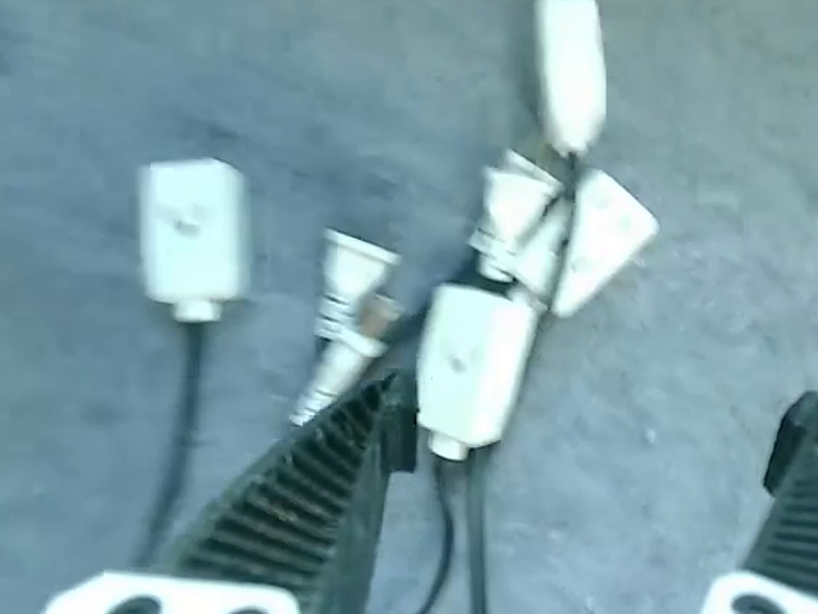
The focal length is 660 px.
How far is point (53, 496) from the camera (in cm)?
23.4
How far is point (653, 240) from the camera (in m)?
0.251
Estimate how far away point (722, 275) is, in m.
0.250
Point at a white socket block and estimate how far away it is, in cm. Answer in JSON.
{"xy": [478, 332], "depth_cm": 21.7}
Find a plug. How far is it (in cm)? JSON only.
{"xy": [193, 201], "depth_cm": 23.2}
